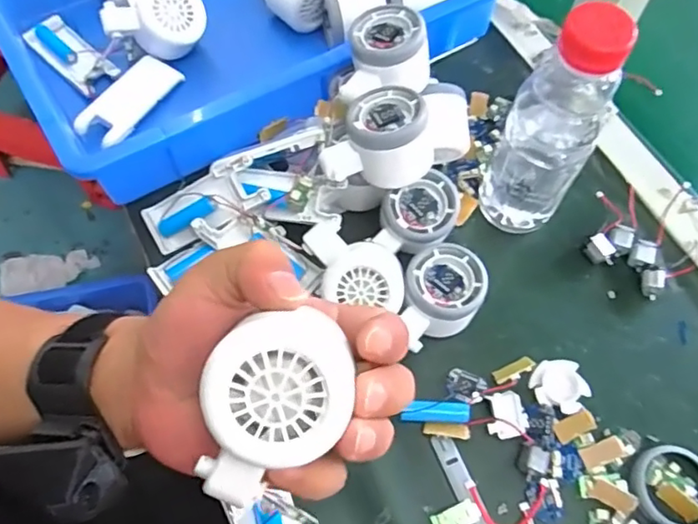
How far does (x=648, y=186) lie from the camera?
1.657ft

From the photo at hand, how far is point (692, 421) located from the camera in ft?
1.375

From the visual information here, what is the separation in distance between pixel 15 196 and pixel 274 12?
102.9 centimetres

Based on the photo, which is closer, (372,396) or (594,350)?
(372,396)

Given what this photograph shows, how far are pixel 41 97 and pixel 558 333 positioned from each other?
44.8 cm

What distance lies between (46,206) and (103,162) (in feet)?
3.449

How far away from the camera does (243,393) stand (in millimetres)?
214

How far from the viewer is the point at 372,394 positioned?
22.7 centimetres

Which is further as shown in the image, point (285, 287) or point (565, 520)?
point (565, 520)

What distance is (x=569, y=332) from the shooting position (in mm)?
454

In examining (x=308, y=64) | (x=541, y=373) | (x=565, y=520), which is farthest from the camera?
(x=308, y=64)

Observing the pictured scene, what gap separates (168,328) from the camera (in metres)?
0.255

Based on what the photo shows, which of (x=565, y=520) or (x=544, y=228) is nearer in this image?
(x=565, y=520)

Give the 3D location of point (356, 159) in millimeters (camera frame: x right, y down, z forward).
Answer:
(5, -76, 425)

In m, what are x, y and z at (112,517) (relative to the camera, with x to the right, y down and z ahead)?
(-0.182, 0.197, 0.441)

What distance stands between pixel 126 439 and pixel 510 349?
284 mm

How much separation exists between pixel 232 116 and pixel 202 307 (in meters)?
0.245

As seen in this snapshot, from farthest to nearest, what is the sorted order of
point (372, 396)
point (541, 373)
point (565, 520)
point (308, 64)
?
point (308, 64) > point (541, 373) > point (565, 520) > point (372, 396)

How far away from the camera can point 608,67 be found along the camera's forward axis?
1.087 feet

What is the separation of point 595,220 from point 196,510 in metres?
0.408

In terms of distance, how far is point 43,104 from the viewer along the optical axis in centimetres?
45.0

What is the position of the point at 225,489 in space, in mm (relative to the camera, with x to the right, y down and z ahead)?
(-50, 93, 233)

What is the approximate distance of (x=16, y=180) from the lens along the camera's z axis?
1364 mm
